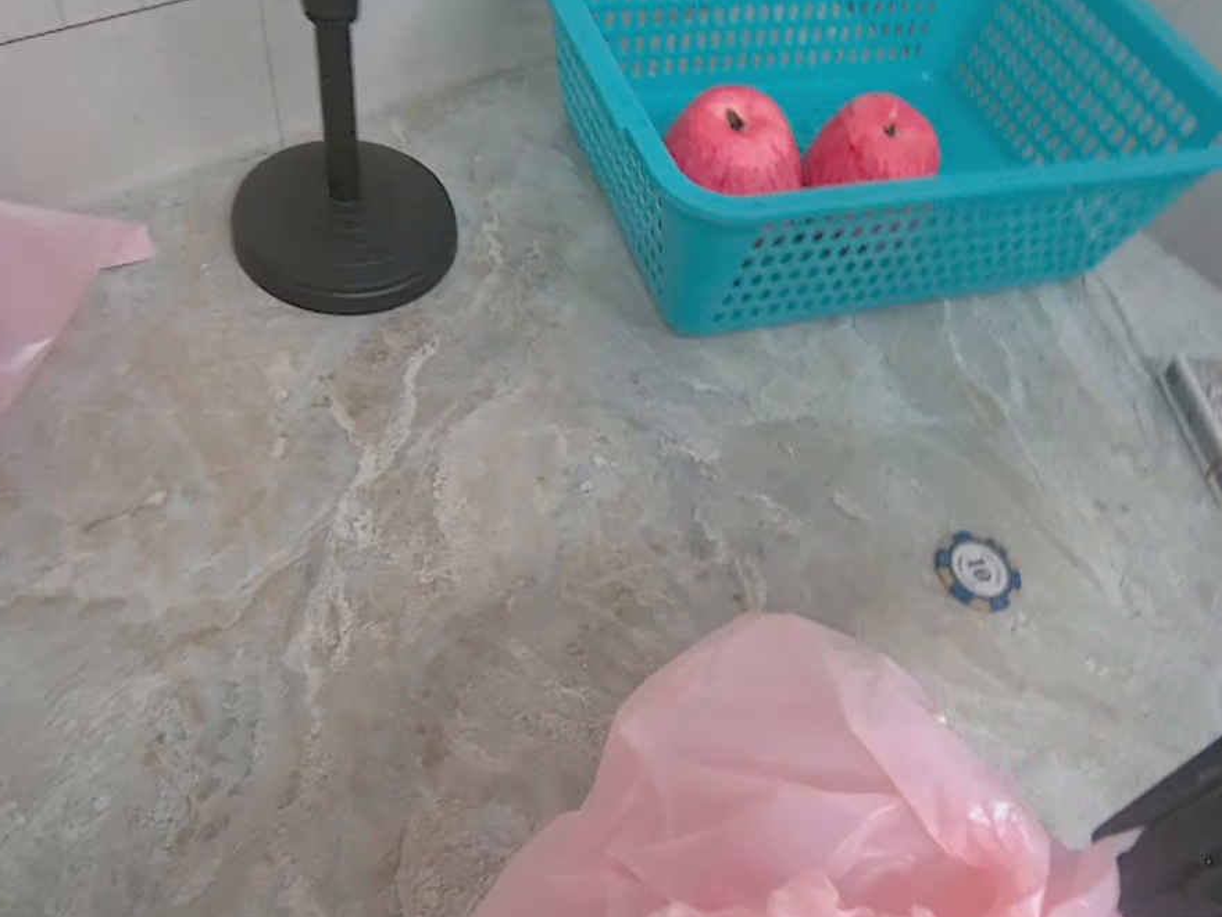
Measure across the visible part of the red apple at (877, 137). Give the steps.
Physical size ≈ 6.4 cm
Edges: (814, 142), (935, 133)
Apparent size = sqrt((935 - 814)^2 + (142 - 133)^2) = 121 px
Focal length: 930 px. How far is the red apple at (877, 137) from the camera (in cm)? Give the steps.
Depth = focal length * physical size / apparent size = 930 * 6.4 / 121 = 49.2 cm
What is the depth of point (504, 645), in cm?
36.7
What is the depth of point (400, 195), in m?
0.48
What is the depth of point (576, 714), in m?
0.36
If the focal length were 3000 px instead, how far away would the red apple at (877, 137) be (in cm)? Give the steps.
Depth = focal length * physical size / apparent size = 3000 * 6.4 / 121 = 158.7 cm
